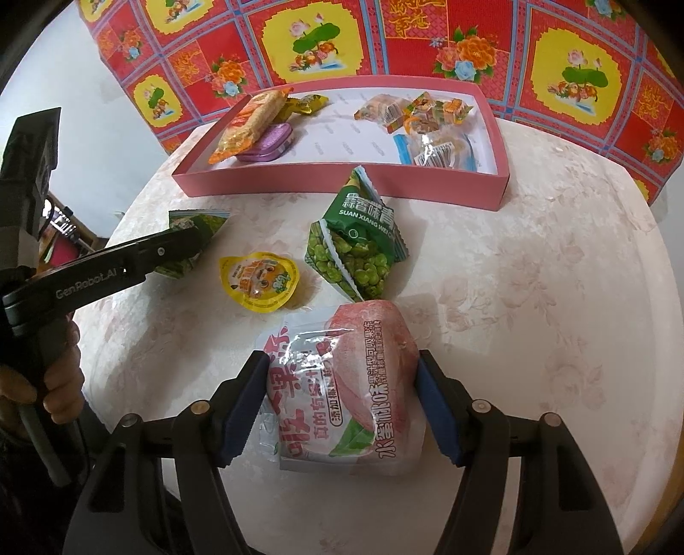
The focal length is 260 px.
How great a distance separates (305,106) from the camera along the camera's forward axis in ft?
0.777

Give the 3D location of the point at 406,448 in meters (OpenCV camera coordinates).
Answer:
(0.024, 0.062, 0.084)

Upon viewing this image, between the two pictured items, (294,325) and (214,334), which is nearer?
(294,325)

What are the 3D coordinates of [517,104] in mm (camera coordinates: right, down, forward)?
(192, -200, 187)

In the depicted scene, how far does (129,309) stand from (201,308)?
0.308 ft

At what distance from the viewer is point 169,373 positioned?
0.142 meters

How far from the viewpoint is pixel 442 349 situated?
123 millimetres

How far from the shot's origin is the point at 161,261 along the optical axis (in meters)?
0.128

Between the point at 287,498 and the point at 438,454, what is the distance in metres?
0.080

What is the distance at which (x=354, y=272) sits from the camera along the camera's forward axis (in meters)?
0.121

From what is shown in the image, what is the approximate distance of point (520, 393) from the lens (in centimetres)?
10.3

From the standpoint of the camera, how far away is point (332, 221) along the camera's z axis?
0.120 metres

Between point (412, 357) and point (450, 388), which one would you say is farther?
point (412, 357)

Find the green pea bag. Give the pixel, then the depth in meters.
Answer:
(192, 220), 0.164 meters

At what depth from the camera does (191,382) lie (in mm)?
137

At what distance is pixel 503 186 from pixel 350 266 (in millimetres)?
111

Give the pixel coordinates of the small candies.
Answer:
(419, 113)

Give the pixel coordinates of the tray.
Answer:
(342, 188)

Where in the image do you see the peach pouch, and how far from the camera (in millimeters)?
[346, 384], 92 millimeters

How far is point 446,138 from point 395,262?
95 mm
